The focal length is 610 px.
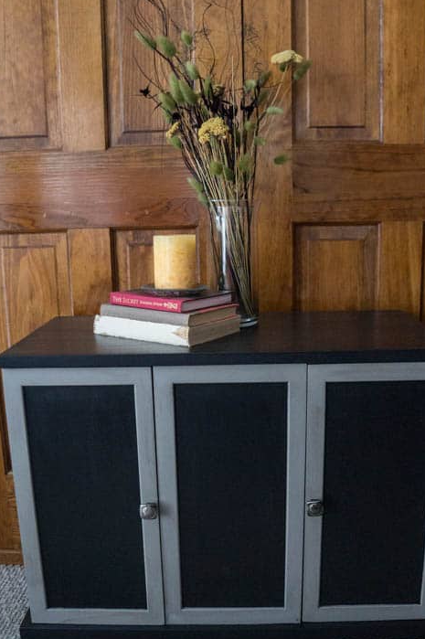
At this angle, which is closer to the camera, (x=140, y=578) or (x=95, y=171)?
(x=140, y=578)

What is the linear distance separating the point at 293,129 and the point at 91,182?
1.76 ft

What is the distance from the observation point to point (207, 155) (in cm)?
138

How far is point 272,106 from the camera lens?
1542mm

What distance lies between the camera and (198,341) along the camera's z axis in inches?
48.0

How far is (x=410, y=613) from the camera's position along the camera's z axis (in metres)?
1.24

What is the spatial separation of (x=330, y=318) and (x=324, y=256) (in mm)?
219

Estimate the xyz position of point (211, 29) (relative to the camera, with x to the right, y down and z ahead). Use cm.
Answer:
(0, -71, 153)

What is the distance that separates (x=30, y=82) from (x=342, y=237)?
897 millimetres

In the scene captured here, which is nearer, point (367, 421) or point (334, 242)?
point (367, 421)

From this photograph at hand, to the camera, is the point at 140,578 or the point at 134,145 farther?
the point at 134,145

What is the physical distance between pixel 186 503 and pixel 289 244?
0.73 m

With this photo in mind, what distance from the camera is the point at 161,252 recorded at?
1.33 meters

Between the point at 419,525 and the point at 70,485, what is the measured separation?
2.33 ft

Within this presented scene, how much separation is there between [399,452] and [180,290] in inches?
21.8

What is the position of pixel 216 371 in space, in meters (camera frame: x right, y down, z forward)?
(0.01, 0.10, 1.16)

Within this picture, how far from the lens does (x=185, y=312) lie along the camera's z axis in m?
1.22

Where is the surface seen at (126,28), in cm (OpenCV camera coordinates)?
(-21, -72, 156)

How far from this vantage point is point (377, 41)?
1.55 meters

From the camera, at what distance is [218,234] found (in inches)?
53.9

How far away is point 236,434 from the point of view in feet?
3.89
